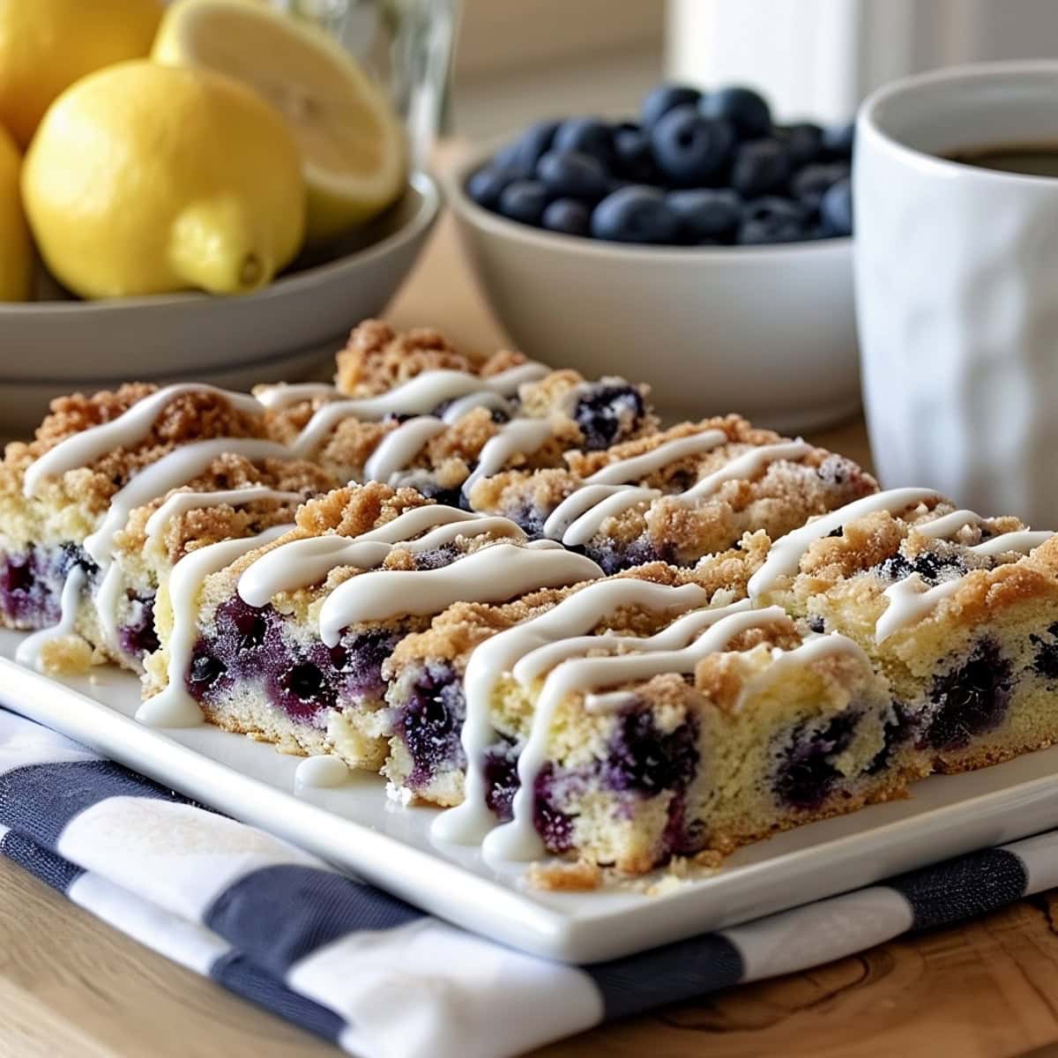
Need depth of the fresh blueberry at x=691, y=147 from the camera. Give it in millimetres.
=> Around 779 millimetres
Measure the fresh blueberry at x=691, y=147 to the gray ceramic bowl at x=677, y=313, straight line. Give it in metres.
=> Around 0.055 metres
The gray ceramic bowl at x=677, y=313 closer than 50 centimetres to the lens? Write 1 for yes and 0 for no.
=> 0
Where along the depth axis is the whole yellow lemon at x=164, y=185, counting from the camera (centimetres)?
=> Around 71.7 centimetres
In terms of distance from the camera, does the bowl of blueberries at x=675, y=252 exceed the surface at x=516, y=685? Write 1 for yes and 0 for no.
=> 1
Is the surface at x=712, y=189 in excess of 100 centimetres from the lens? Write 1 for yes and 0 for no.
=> 0
